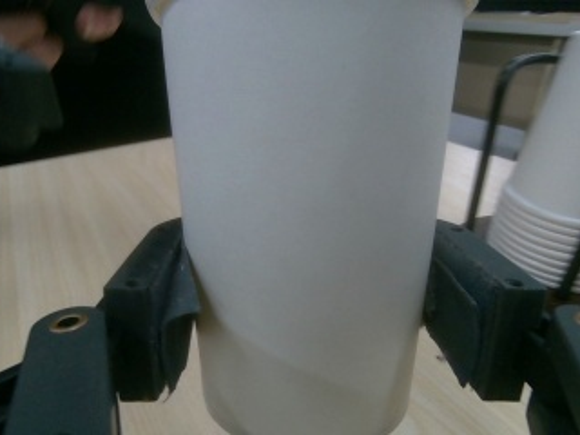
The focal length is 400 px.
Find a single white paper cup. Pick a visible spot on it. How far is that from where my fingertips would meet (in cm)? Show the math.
Where the fingertips would meet: pixel (300, 248), depth ≈ 11.2 cm
Single white paper cup: pixel (312, 200), depth ≈ 6.3 cm
Ahead = object depth − fingertip depth = 6.3 − 11.2 = -4.9 cm
Right of the fingertips ≈ -0.2 cm
Down from the fingertips ≈ -1.1 cm
Straight-line distance = √(ahead² + right² + down²) = √((-4.9)² + (-0.2)² + (-1.1)²) = 5.0 cm
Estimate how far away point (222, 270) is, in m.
0.072
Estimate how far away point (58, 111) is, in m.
0.136
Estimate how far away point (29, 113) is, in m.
0.131
